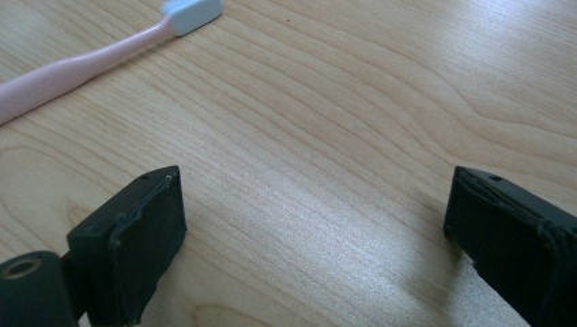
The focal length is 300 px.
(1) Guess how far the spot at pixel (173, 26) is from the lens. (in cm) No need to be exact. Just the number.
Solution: 14
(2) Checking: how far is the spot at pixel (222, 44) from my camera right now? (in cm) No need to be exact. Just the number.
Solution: 14
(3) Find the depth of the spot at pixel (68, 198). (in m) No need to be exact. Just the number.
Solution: 0.11
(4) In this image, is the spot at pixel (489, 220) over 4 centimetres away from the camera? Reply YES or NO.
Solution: YES
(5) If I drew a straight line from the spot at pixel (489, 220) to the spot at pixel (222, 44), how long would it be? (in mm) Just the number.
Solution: 128
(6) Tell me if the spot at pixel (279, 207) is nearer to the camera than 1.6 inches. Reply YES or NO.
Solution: NO
